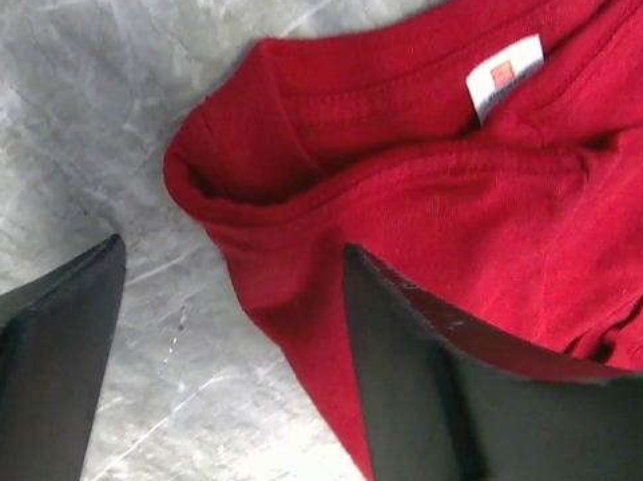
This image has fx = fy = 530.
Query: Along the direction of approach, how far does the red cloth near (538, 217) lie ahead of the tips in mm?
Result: approximately 19 millimetres
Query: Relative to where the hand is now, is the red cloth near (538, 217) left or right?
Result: right
